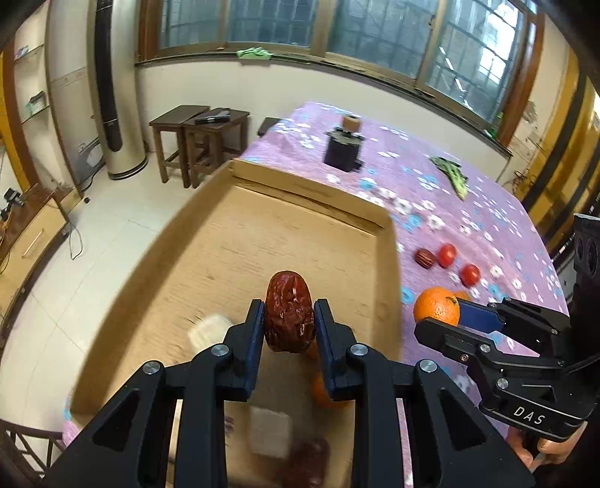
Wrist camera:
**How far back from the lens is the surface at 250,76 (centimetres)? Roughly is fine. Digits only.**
112

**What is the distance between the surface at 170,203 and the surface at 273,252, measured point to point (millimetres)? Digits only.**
1350

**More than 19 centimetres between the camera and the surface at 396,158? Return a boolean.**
True

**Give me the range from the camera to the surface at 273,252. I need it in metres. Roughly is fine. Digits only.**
0.23

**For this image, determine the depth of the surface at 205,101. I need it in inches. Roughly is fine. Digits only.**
51

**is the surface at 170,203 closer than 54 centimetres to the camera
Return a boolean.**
False

